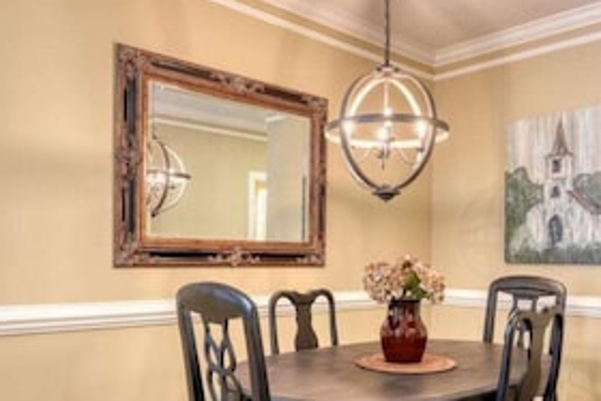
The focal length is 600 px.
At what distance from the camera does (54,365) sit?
270 cm

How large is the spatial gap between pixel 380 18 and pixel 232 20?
41.8 inches

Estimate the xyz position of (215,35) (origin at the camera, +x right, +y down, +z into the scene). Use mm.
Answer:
(-427, -857, 3349)

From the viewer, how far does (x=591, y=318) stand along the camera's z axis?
3.45m

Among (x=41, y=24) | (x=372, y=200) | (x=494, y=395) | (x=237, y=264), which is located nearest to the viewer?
(x=494, y=395)

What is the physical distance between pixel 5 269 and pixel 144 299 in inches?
24.7

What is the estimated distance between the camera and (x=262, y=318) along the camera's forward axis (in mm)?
3355

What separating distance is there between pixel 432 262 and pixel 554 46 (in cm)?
173

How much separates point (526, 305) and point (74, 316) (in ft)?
7.71

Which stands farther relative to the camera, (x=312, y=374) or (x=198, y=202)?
(x=198, y=202)

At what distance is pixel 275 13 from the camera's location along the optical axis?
3.62 meters

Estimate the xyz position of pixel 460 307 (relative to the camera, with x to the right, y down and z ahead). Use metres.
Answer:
(1.18, 0.79, 4.22)

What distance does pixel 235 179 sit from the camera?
3353 mm

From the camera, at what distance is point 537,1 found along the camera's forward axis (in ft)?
11.7

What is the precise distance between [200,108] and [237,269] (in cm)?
87

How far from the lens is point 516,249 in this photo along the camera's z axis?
12.7 ft

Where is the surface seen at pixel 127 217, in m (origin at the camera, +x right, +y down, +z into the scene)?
(-0.80, 0.10, 2.95)

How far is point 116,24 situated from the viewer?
9.86ft

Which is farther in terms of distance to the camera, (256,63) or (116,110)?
(256,63)

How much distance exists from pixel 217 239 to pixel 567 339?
2.25 m

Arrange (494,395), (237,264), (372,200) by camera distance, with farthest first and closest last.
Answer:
(372,200), (237,264), (494,395)

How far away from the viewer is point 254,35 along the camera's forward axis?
352cm

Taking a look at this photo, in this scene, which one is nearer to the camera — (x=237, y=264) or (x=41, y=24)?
(x=41, y=24)
